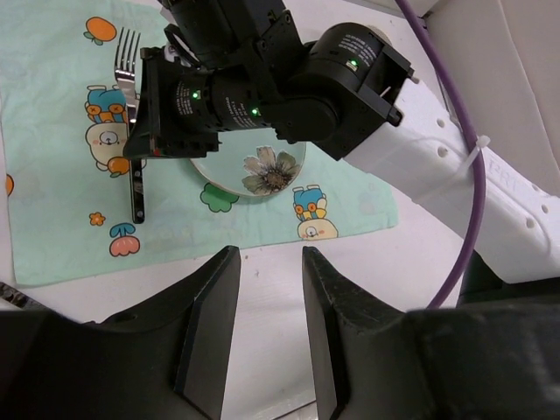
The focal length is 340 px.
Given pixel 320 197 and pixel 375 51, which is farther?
pixel 320 197

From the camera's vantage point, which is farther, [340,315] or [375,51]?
[375,51]

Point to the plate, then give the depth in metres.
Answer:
(262,171), 0.498 metres

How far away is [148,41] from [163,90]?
0.222 meters

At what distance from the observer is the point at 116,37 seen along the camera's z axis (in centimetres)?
44.3

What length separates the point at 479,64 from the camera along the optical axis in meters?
0.781

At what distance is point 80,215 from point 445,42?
894mm

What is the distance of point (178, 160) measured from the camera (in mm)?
444

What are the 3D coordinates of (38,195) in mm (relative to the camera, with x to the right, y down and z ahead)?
(-259, -21, 361)

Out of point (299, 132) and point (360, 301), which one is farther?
point (299, 132)

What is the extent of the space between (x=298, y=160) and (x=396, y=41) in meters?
0.450

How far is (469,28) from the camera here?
793 mm

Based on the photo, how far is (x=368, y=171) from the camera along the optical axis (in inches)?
10.12

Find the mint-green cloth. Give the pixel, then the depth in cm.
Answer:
(52, 105), 38.7 cm

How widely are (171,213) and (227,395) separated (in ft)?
0.757

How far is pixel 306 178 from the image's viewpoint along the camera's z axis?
0.543 m

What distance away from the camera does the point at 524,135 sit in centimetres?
71.6

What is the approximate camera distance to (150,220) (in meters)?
0.410

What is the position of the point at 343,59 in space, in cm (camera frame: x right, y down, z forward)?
(3.8, -9.8, 21.5)
